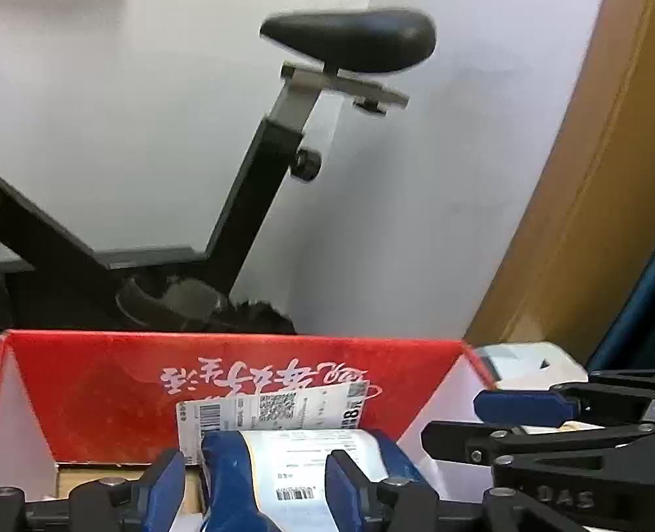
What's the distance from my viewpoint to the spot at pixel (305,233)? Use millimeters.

~1173 mm

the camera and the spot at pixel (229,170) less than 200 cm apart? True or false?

true

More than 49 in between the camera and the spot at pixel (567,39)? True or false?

false

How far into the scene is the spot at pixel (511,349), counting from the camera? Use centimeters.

~63.0 cm

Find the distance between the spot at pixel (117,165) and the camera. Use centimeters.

~88.7 cm

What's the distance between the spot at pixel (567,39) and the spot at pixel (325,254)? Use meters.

~0.711 m

